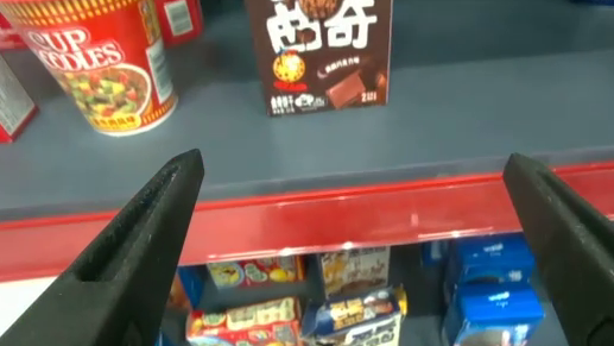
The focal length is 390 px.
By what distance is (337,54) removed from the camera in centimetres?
24.1

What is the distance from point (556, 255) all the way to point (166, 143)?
231 millimetres

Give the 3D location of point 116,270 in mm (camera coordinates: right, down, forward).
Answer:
(-40, 20, 83)

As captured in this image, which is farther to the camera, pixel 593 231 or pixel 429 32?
pixel 429 32

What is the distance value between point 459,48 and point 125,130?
26.8 centimetres

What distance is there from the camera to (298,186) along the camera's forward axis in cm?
22.6

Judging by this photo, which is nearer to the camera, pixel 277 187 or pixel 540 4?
pixel 277 187

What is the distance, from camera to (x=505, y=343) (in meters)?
0.444

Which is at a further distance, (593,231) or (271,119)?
(271,119)

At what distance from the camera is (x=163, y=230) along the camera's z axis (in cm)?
9.5

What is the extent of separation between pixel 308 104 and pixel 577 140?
0.170 m

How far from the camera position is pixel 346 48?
0.783ft

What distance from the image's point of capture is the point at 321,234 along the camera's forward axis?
225 millimetres

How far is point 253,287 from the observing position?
0.573 metres

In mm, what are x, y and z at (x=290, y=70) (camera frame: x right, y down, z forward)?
(-10, -64, 246)

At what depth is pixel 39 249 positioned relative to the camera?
0.232 metres

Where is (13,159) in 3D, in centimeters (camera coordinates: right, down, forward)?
(-19.3, -0.8, 26.3)

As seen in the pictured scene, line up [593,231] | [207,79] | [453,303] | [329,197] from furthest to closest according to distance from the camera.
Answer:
[453,303], [207,79], [329,197], [593,231]

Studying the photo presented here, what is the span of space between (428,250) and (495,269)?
0.438ft

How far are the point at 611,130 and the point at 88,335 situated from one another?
29.2 centimetres

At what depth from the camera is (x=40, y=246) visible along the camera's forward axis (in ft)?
0.758

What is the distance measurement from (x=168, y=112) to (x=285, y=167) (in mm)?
104

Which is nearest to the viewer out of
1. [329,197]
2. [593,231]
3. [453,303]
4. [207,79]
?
[593,231]
